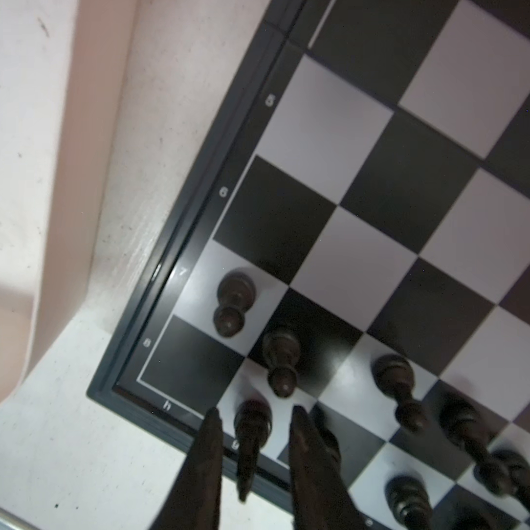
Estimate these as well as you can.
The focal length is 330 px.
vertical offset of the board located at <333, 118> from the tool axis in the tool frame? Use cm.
up 7 cm
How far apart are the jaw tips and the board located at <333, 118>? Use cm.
8 cm
